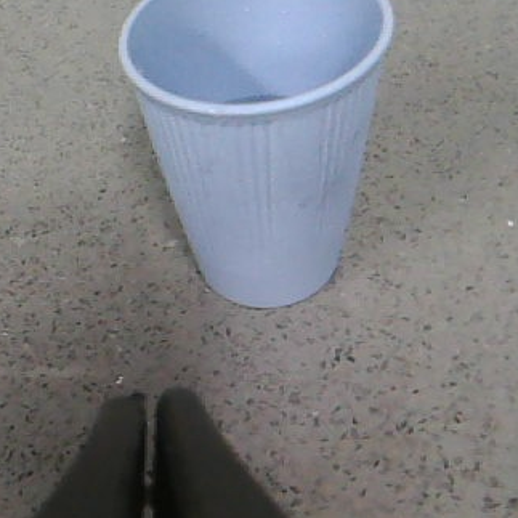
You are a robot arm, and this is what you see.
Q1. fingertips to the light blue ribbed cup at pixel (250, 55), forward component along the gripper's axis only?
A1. I'd say 18.7 cm.

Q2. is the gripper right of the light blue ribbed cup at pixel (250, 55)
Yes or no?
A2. No.

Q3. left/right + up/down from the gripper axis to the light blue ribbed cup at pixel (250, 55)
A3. You'd move 3.6 cm to the right and 3.3 cm up.

